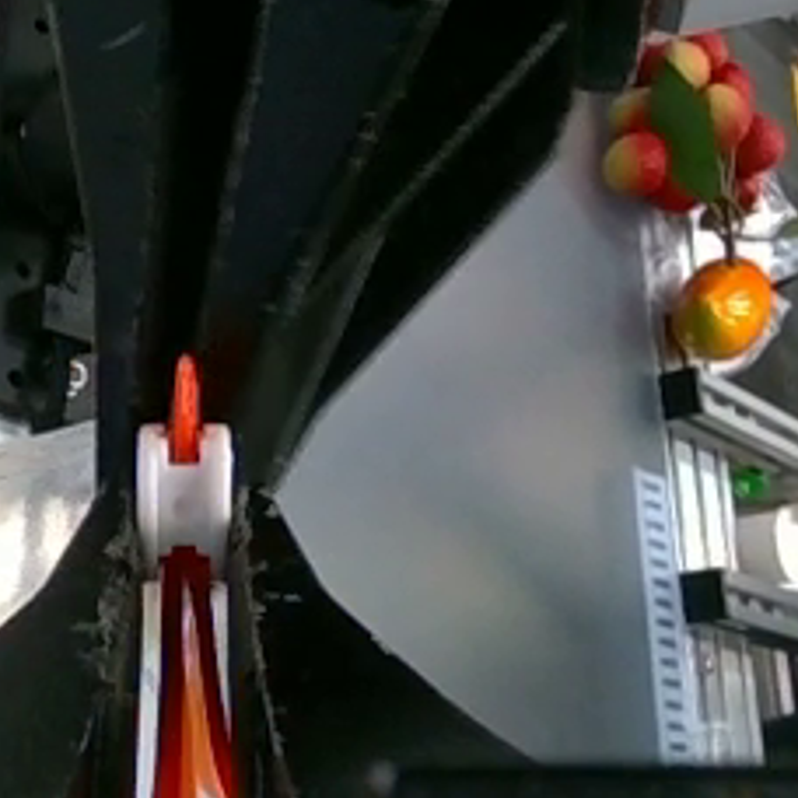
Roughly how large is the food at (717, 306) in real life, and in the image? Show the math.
Physical size ≈ 5.5 cm
Opposite edges: (690, 279), (754, 343)
Size in pixels = √((754 - 690)² + (343 - 279)²) = 91 px
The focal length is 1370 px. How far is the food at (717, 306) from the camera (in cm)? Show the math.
Depth = focal length × physical size / size in pixels = 1370 × 5.5 / 91 = 82.8 cm
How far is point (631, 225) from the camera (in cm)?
85.1
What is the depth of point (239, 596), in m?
0.116
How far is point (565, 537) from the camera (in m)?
0.703
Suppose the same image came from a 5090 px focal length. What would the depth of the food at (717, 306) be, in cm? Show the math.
Depth = focal length × physical size / size in pixels = 5090 × 5.5 / 91 = 307.6 cm
